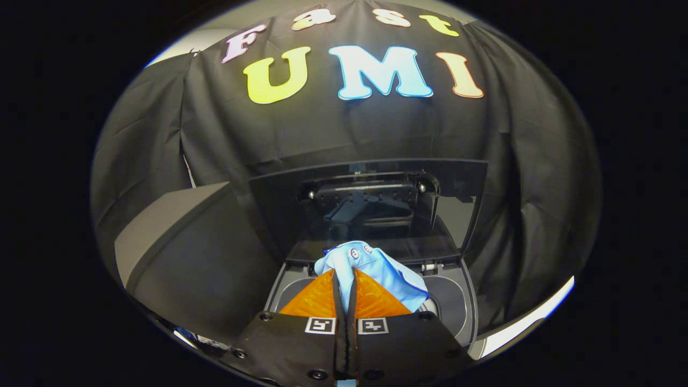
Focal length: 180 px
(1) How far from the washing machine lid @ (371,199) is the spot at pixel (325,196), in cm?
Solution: Roughly 6 centimeters.
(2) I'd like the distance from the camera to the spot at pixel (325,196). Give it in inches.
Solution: Roughly 9 inches.
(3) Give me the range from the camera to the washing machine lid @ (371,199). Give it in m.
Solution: Roughly 0.23 meters.
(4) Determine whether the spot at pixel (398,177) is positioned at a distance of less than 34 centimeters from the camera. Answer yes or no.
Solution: Yes.
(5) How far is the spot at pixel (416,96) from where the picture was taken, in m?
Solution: Roughly 0.49 meters.
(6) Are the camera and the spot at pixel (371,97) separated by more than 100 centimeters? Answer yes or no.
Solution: No.
